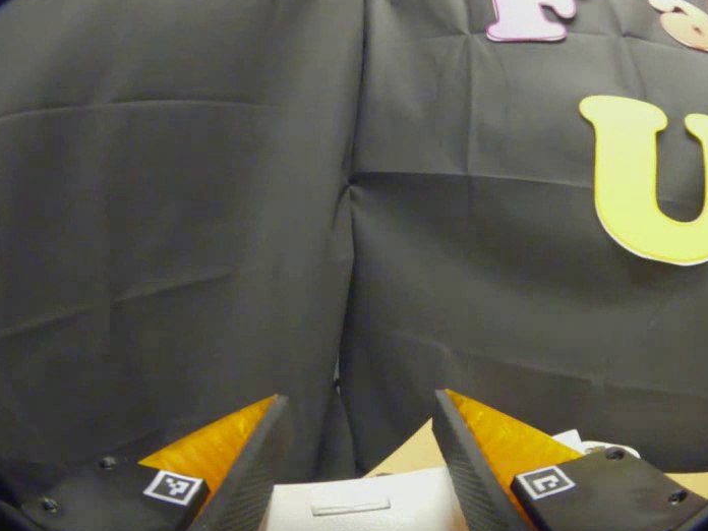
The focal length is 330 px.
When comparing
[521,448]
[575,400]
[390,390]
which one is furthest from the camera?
[390,390]

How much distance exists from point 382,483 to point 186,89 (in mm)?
657

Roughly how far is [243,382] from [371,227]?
1.652ft

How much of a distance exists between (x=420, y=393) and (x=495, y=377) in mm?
214

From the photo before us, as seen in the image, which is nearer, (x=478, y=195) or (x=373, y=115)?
(x=478, y=195)

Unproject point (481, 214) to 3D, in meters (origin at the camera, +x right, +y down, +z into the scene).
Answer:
(0.247, -0.112, 0.586)

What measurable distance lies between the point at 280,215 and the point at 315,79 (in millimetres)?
358

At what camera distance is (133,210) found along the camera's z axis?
0.455 m

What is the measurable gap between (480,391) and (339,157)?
682 mm

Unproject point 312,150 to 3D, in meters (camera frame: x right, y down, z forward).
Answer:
(-0.089, -0.281, 0.652)

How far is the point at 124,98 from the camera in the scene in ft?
1.241

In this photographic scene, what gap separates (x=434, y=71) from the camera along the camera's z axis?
0.579m

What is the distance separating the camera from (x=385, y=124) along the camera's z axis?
666 millimetres

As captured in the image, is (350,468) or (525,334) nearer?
(525,334)

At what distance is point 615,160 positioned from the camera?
1.290 feet

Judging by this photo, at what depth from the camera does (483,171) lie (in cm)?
56.5

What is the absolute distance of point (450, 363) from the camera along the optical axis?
0.682 meters

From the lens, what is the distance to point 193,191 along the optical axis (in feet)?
1.701

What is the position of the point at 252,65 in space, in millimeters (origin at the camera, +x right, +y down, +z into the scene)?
(-203, -453, 511)

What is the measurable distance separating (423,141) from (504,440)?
655 mm

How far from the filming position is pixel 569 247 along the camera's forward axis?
48.6cm

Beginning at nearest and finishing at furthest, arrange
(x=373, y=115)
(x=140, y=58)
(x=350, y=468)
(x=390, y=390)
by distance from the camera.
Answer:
(x=140, y=58)
(x=373, y=115)
(x=390, y=390)
(x=350, y=468)

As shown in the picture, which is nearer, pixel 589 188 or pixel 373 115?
pixel 589 188
